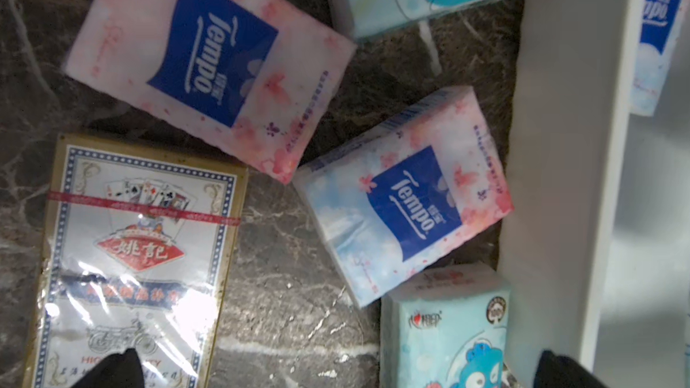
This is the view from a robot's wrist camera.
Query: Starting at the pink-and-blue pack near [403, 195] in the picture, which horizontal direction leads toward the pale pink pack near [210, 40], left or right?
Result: Left.
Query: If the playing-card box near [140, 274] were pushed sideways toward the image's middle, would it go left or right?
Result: Right.
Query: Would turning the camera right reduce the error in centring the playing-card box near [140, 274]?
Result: No.
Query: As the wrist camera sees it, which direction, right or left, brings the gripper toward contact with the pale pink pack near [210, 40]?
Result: Left.
